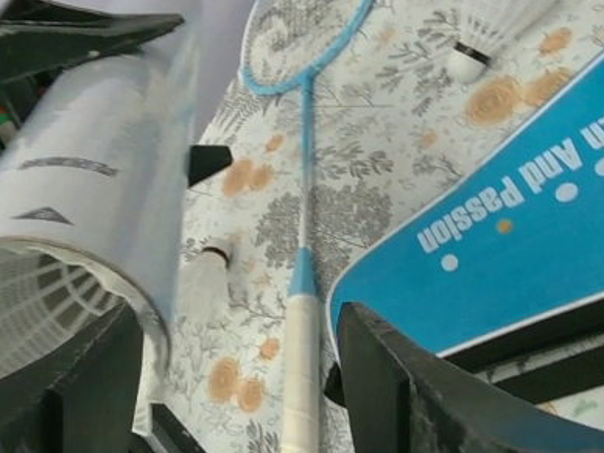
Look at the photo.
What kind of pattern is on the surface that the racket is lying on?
A floral and leaf print
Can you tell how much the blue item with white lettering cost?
No, I can't tell its price from the photo.
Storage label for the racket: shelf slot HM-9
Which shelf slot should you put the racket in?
Shelf slot HM-9
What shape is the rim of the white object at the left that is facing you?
Round
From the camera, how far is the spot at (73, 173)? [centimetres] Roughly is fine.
About 16 centimetres
